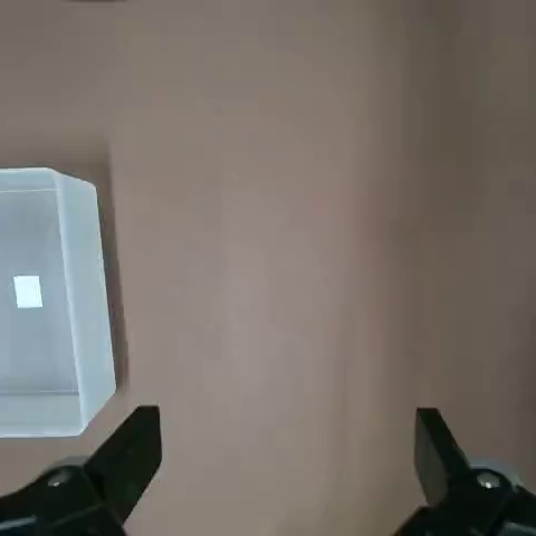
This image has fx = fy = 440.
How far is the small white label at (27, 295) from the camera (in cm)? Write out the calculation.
True size: about 4.5 cm
Edge pixels: (27, 276), (27, 307)
Size in pixels = 307 - 276 = 31 px
Depth = focal length * true size / size in pixels = 440 * 4.5 / 31 = 63.9 cm
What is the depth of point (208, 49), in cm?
56.6
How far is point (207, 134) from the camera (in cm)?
58.0
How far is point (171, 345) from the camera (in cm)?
62.0
